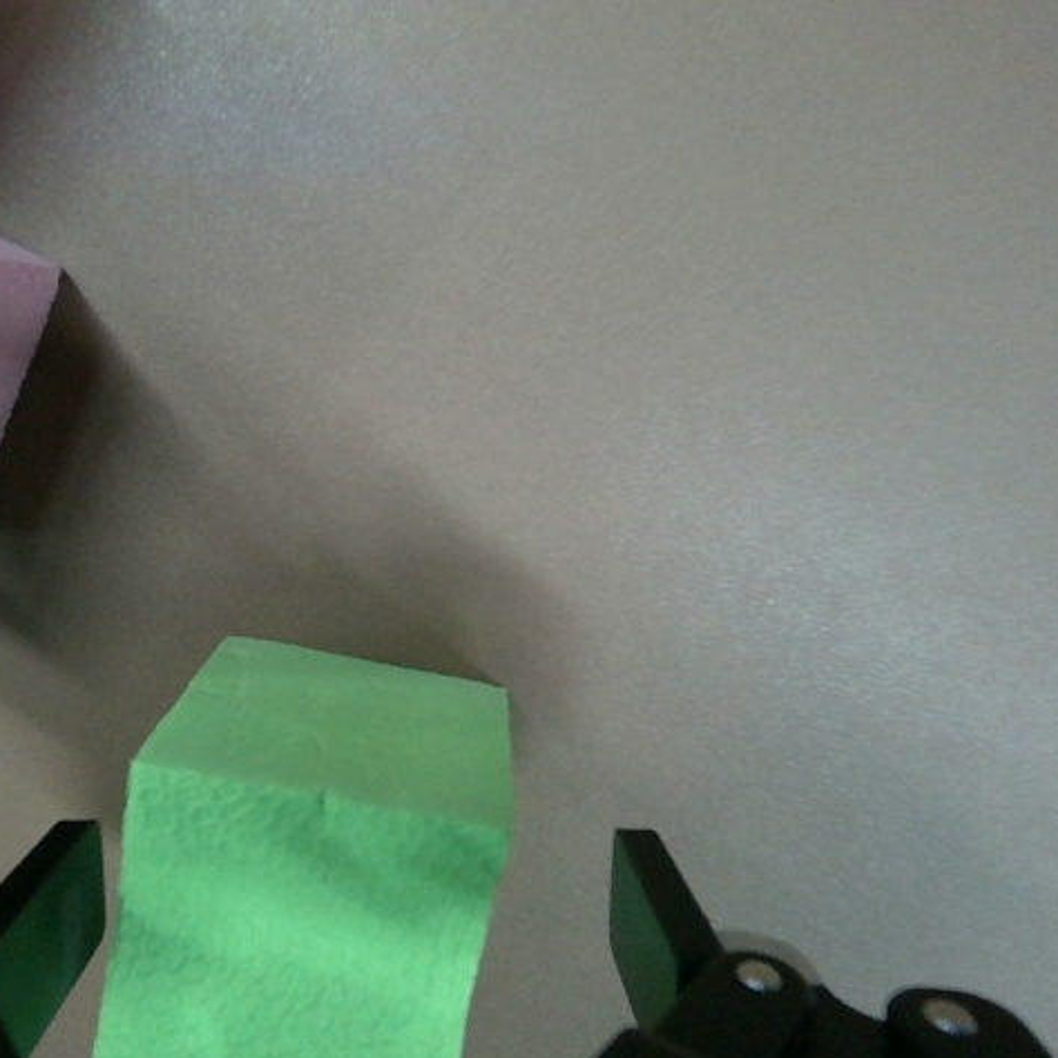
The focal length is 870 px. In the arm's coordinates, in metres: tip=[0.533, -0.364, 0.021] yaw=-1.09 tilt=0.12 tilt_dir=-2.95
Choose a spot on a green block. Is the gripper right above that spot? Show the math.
Green block: pixel (311, 876)
Spot straight below the gripper: (358, 872)
Error right in the picture ≈ -0.003 m
Error up in the picture ≈ 0.021 m
Picture right, in the arm's axes = (cos(yaw), sin(yaw)) = (cos(-1.09), sin(-1.09)) = (0.462, -0.887)
Picture up, in the arm's axes = (-sin(yaw), cos(yaw)) = (0.887, 0.462)
Move = error right * picture right + error up * picture up = -0.003 * (0.462, -0.887) + 0.021 * (0.887, 0.462) = (0.017, 0.012) m
Target = tip + move = (0.533, -0.364) + (0.017, 0.012) = (0.550, -0.352) m
Distance to move = sqrt(0.017^2 + 0.012^2) = 0.021 m
Lined up (within 0.02 m)? 0.021 >= 0.02, so no
